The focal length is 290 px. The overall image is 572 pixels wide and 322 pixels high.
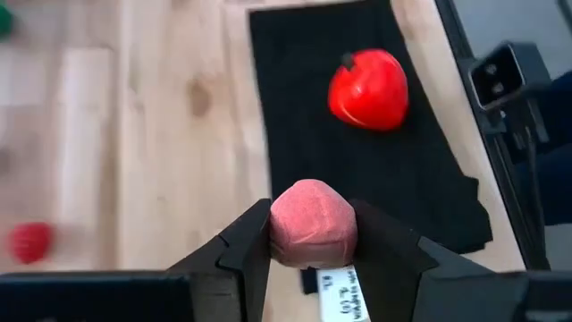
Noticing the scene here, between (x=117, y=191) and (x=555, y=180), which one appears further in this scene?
(x=555, y=180)

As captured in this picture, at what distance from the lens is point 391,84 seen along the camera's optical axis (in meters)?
0.209

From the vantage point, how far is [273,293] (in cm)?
21.3

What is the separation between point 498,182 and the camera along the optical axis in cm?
25.5

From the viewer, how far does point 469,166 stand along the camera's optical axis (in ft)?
0.839

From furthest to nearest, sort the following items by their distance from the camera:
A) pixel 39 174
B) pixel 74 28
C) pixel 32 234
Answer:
pixel 74 28
pixel 39 174
pixel 32 234

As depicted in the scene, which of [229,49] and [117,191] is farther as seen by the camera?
[229,49]

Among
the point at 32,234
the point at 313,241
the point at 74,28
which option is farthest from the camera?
the point at 74,28

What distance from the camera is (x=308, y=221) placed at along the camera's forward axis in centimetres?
8.5

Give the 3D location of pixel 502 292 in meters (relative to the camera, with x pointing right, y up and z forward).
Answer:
(0.030, -0.018, 0.040)

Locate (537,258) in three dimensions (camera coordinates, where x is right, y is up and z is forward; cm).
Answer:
(20.8, -7.9, 23.9)

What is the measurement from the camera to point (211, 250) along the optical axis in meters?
0.065

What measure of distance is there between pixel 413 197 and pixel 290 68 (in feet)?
0.493

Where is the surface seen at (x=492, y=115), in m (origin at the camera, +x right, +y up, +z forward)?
(0.187, 0.043, 0.261)

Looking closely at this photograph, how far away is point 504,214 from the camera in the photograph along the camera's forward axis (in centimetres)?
24.8

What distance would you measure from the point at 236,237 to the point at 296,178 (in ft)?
0.524

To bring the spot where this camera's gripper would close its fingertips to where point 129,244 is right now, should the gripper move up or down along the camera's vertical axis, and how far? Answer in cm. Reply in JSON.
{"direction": "down", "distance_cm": 4.0}

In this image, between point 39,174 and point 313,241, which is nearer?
point 313,241

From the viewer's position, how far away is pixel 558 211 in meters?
0.254

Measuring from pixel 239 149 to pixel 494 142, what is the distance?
0.233 m

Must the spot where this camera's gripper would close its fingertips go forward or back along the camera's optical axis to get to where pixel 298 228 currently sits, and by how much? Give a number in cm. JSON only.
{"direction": "back", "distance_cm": 2.5}

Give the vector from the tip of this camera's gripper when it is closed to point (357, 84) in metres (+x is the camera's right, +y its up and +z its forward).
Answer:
(0.042, 0.077, 0.103)

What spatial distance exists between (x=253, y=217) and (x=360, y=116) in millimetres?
158

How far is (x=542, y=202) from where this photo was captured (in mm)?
257

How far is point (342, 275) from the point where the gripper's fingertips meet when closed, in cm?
12.5

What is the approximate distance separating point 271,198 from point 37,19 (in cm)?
25.7

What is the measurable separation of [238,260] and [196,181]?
0.588 ft
